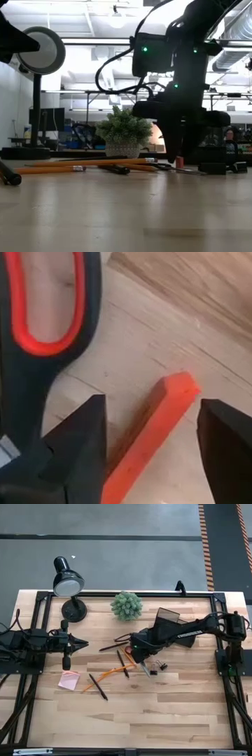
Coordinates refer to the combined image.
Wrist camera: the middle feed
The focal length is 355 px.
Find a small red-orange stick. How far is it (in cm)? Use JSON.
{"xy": [148, 435], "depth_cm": 11.3}
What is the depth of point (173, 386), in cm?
11.1
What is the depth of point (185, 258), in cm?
10.8
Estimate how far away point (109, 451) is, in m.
0.12
